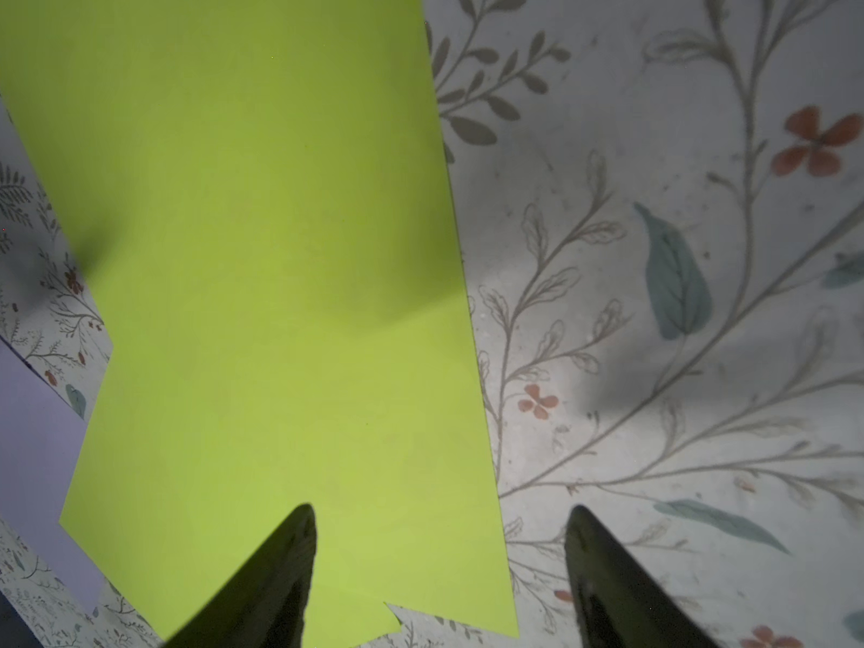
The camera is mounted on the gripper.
If the gripper were moved to the right, would it end up farther from the yellow-green paper seen at x=231, y=136?
Answer:
Yes.
Looking at the photo, should the gripper move up or down to increase its distance from the yellow-green paper seen at x=231, y=136?
Answer:
down
Will moving the gripper forward by 100 mm undershoot the yellow-green paper seen at x=231, y=136 at the fingertips?
Answer:
No.
